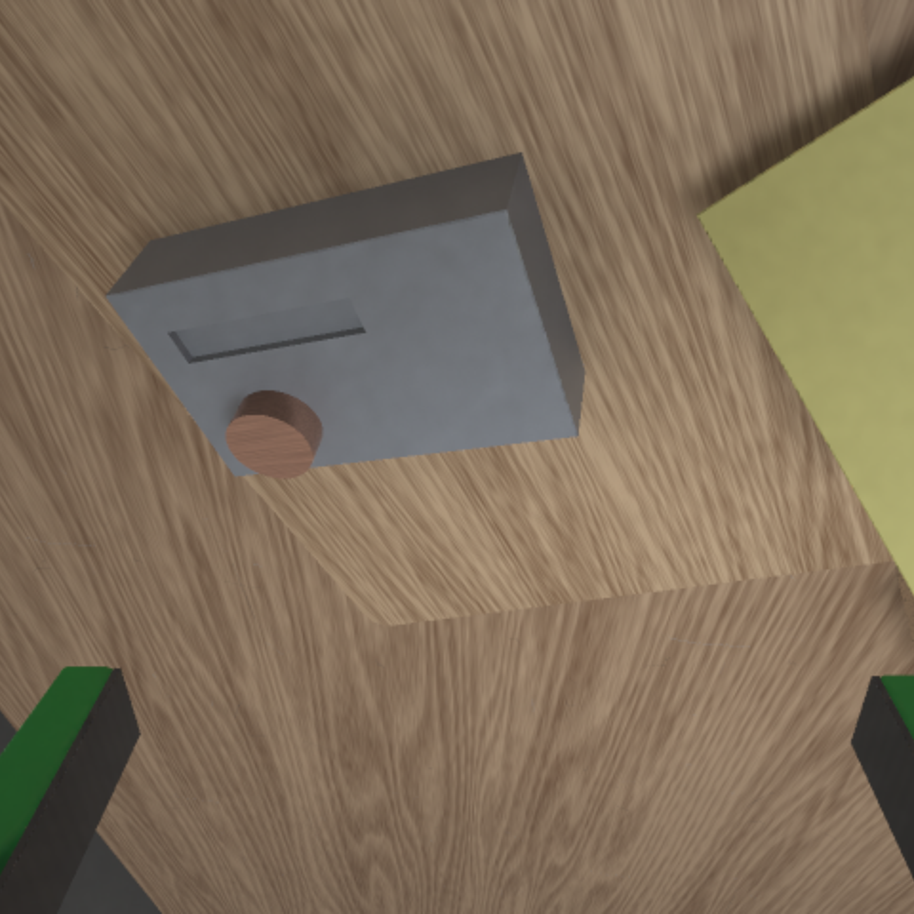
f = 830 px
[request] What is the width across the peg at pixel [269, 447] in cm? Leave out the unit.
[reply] 2.7
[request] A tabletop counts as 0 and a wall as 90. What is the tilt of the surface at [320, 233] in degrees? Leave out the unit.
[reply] 90
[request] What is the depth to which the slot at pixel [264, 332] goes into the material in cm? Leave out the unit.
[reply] 0.3
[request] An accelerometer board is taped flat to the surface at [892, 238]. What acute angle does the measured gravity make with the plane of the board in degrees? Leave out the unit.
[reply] 62
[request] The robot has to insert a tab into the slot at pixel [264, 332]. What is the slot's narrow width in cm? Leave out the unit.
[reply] 1.2
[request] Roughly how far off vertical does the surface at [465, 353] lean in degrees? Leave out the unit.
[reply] 90
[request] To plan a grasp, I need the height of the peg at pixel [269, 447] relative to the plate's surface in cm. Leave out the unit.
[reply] 1.1
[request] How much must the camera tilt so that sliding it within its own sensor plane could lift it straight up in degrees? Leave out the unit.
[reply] 43
